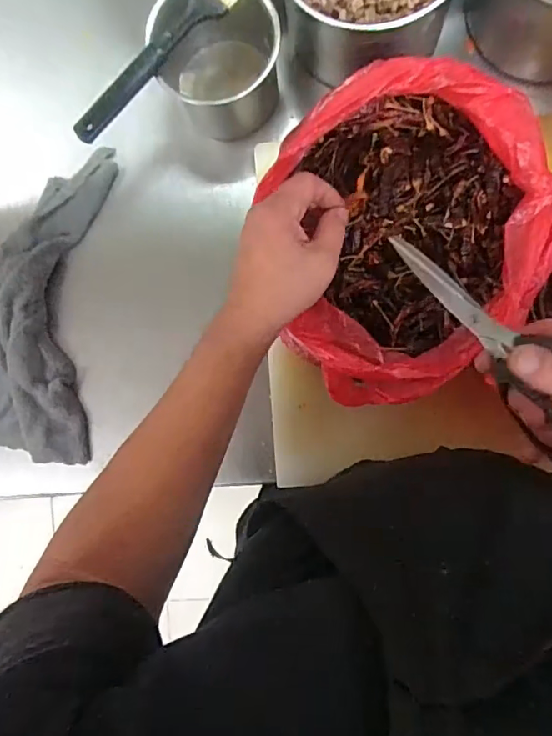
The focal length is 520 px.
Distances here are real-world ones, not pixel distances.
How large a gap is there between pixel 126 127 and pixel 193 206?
117 millimetres

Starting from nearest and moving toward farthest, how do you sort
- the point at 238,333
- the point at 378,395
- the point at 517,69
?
the point at 238,333 → the point at 378,395 → the point at 517,69

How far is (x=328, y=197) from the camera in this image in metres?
0.409

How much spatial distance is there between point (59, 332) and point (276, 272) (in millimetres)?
287

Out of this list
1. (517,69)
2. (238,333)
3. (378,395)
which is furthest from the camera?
(517,69)

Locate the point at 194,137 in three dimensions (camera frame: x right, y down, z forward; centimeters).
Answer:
(-9.2, -26.2, 58.7)

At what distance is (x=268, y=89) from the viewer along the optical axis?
20.81 inches

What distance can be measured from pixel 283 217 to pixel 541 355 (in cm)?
19.8

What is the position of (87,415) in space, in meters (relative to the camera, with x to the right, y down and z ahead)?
(-0.202, 0.051, 0.554)

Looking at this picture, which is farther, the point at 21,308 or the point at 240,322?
the point at 21,308

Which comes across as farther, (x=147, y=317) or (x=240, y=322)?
(x=147, y=317)

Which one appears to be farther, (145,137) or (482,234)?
(145,137)

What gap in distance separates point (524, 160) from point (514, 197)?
1.73 inches

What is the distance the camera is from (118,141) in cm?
56.8

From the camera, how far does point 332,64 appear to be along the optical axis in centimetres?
52.8

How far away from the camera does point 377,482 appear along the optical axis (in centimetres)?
38.8

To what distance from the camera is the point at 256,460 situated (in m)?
0.531

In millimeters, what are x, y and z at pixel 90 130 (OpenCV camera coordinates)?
(-167, -214, 465)

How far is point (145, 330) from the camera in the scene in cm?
57.3

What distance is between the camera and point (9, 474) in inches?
22.46

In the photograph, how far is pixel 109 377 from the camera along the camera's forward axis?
0.562m

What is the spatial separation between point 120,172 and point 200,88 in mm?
123

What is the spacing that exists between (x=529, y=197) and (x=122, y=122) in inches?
16.82
